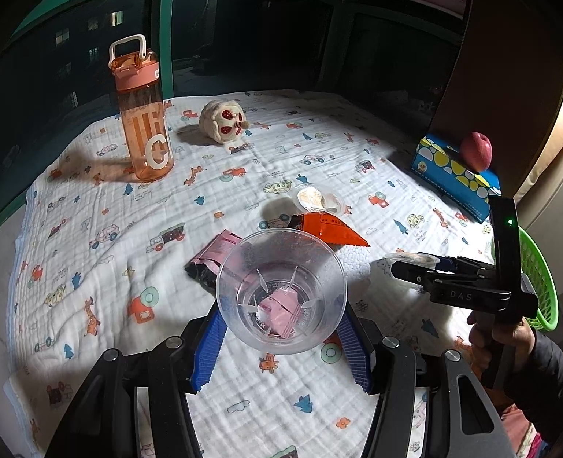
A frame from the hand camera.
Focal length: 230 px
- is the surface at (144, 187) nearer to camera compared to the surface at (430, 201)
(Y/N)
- Y.
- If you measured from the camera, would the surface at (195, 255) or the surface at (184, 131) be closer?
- Going with the surface at (195, 255).
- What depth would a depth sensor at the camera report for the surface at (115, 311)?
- Looks like 184 mm.
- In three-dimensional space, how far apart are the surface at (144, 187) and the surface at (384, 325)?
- About 389 mm.
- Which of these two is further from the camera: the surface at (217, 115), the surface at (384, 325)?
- The surface at (217, 115), I'd say.
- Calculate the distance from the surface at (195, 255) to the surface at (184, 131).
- Looks like 345 mm.
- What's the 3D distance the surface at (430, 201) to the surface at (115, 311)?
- approx 536 mm
